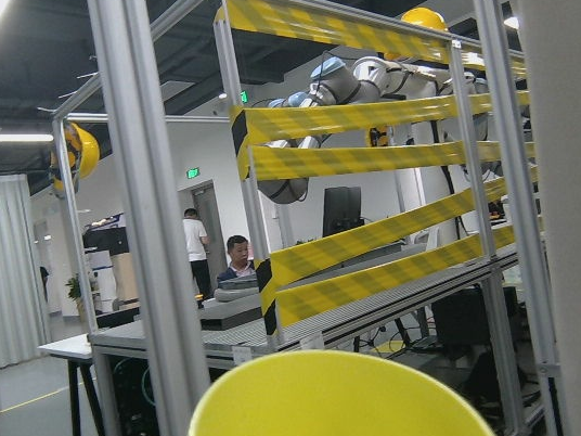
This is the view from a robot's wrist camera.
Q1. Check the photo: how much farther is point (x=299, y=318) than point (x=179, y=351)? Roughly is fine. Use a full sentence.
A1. Point (x=299, y=318) is farther from the camera than point (x=179, y=351) by 3 feet.

